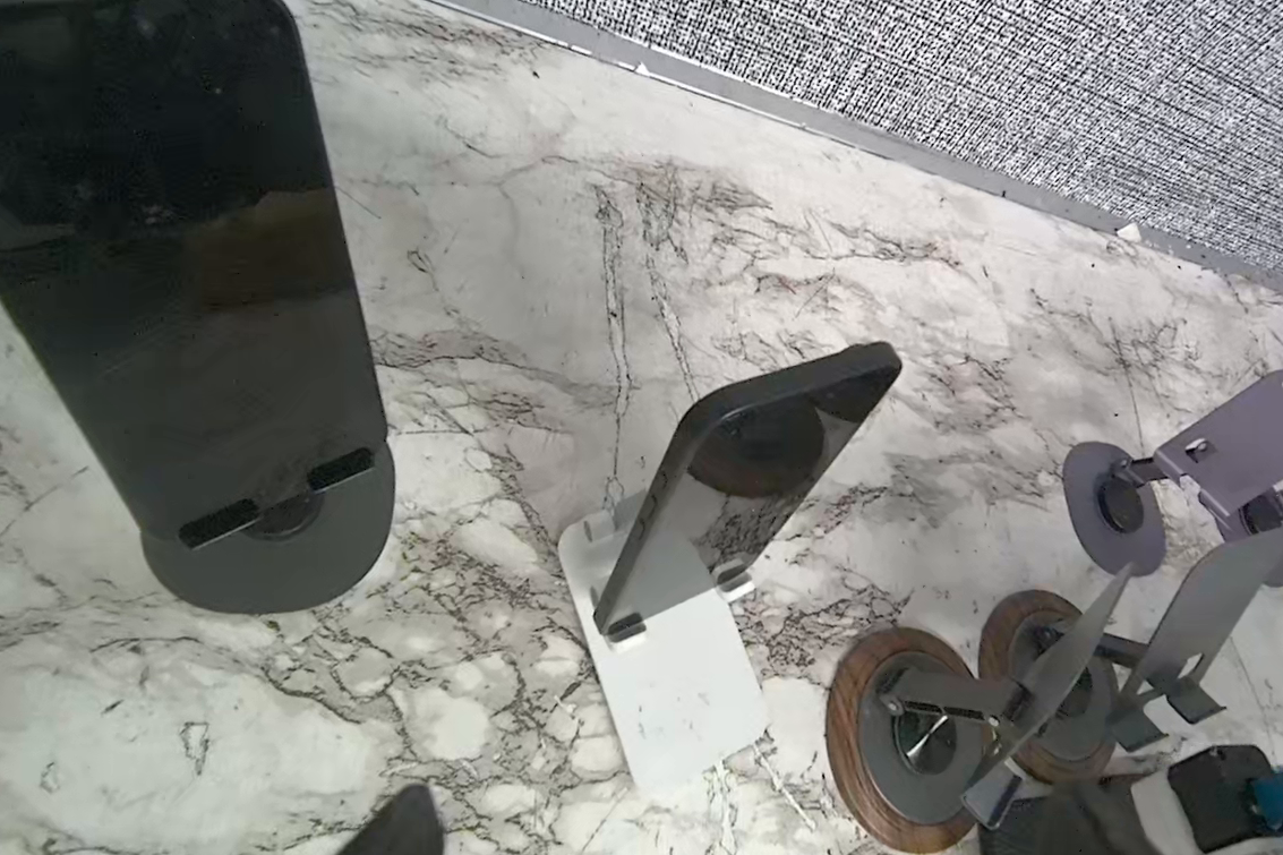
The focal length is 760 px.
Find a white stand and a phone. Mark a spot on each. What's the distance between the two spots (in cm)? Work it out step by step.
White stand: at (690, 711), depth ≈ 32.3 cm
Phone: at (101, 112), depth ≈ 15.6 cm
Gap in the image plane ≈ 21.1 cm
Depth gap = 32.3 - 15.6 = 16.7 cm
Straight-line distance = √(gap in the image plane² + depth gap²) = √(21.1² + 16.7²) = 26.9 cm
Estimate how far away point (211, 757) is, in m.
0.26
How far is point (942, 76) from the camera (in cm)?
52.3
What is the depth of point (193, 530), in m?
0.23
